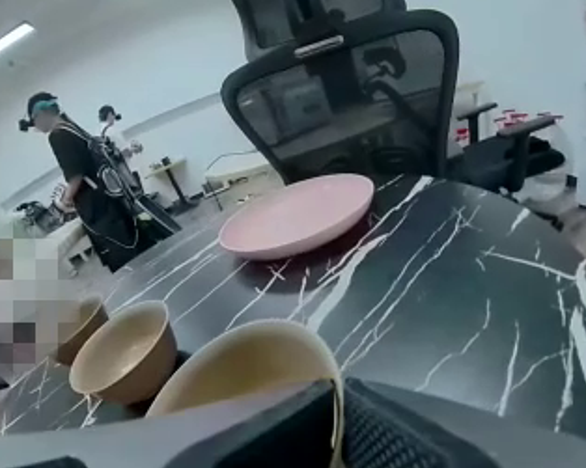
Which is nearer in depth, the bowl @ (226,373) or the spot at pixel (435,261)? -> The bowl @ (226,373)
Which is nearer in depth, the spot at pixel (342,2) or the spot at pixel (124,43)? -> The spot at pixel (342,2)
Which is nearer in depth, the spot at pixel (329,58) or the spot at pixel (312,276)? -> The spot at pixel (312,276)
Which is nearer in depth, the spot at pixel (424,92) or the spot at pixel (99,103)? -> The spot at pixel (424,92)
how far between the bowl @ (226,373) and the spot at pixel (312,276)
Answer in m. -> 0.168m
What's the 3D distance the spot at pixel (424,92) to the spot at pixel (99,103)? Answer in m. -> 4.599m
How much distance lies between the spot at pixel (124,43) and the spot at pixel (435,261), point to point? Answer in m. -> 4.875m
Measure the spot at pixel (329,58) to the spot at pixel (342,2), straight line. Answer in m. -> 0.106m
